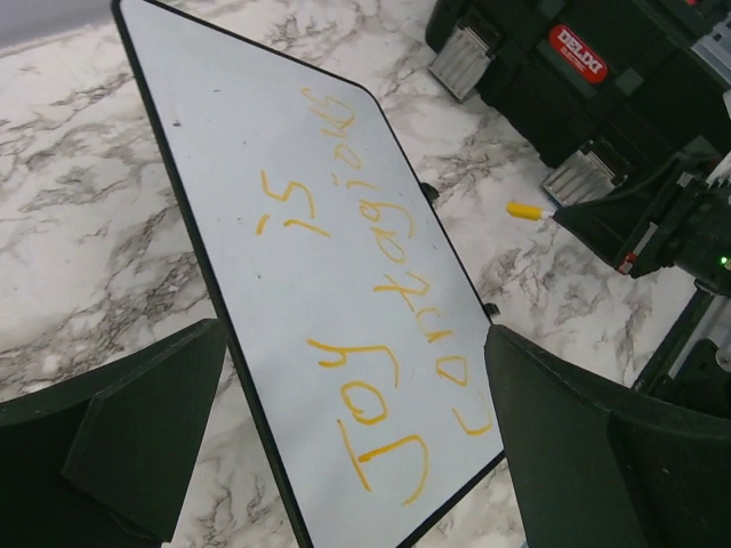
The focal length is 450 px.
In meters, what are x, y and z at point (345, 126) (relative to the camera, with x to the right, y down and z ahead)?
(-0.023, -0.155, 0.451)

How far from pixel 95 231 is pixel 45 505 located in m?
0.411

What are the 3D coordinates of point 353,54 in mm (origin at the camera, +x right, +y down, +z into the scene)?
(-20, -300, 592)

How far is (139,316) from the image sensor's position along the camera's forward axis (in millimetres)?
400

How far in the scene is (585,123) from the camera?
0.514 meters

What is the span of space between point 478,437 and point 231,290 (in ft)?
0.739

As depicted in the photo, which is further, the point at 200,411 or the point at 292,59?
the point at 292,59

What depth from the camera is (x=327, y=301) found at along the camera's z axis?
0.310 metres

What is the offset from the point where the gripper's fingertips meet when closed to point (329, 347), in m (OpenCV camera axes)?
(-0.019, 0.025, 0.141)

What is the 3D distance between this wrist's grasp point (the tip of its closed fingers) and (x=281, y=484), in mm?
118

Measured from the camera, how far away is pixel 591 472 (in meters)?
0.078

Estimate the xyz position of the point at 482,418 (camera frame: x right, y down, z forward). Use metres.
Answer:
(0.094, 0.115, 0.370)

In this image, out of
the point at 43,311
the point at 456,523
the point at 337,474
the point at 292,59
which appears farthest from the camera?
the point at 292,59

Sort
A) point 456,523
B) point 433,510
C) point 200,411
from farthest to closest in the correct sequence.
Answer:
point 456,523 → point 433,510 → point 200,411

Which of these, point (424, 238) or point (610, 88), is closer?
point (424, 238)

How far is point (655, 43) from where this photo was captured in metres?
0.448

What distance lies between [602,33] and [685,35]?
7.6cm

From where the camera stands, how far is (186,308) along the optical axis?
0.414 m

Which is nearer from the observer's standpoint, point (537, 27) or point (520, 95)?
point (537, 27)

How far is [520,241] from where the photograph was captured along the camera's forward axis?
1.829 feet

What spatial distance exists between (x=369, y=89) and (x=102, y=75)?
0.306 metres

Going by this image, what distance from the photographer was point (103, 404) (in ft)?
0.265

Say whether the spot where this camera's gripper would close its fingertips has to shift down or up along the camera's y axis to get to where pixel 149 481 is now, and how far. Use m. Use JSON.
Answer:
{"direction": "down", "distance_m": 0.027}

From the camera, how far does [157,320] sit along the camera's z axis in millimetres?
403

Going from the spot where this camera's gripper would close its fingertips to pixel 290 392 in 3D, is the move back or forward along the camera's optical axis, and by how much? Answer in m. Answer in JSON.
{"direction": "forward", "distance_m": 0.104}

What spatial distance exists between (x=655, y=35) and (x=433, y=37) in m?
0.281

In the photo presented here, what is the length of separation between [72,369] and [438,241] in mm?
354
